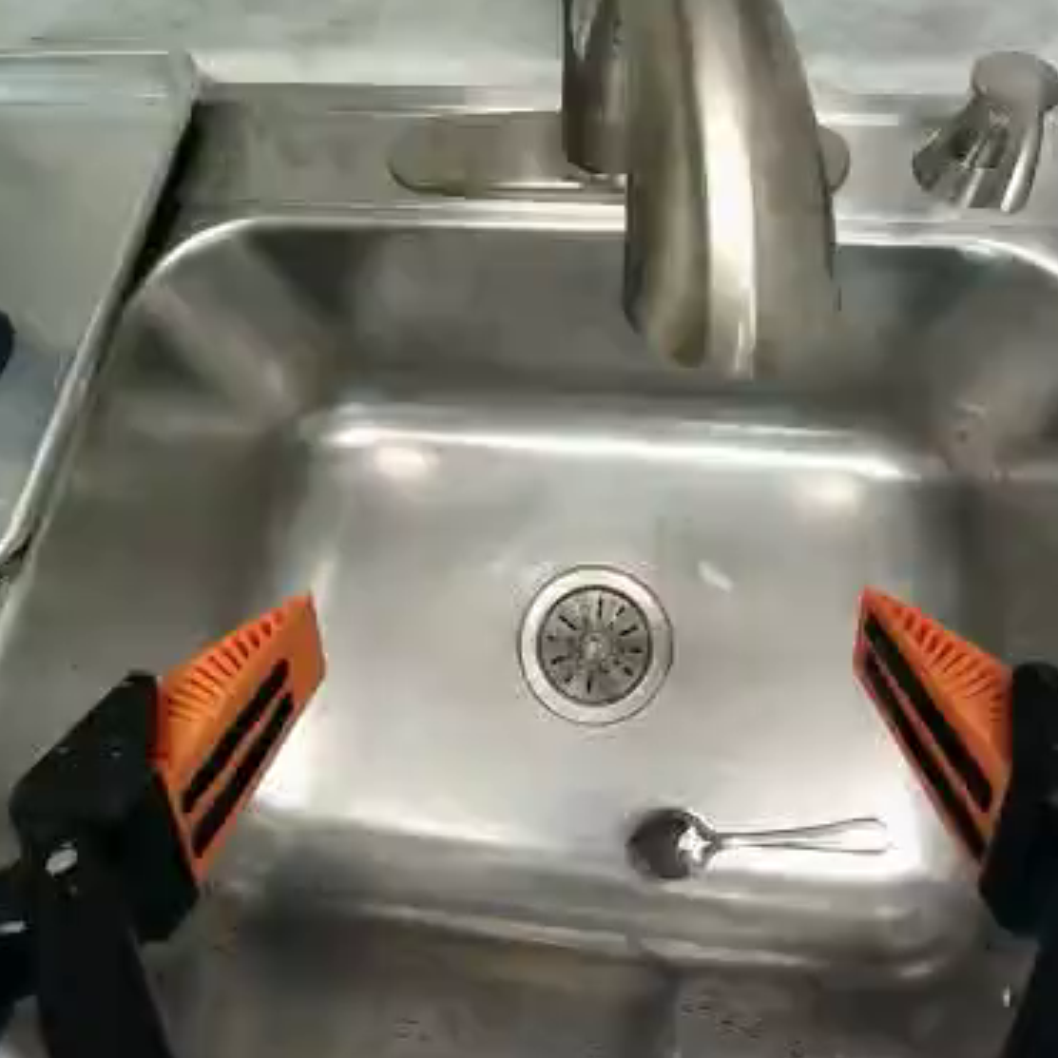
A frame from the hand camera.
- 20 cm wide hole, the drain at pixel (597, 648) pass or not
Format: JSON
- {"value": true}
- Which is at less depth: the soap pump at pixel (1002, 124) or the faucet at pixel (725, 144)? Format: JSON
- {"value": "faucet"}
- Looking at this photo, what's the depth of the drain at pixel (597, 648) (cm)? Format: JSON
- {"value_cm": 51.3}
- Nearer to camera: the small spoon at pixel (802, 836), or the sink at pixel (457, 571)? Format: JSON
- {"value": "small spoon"}
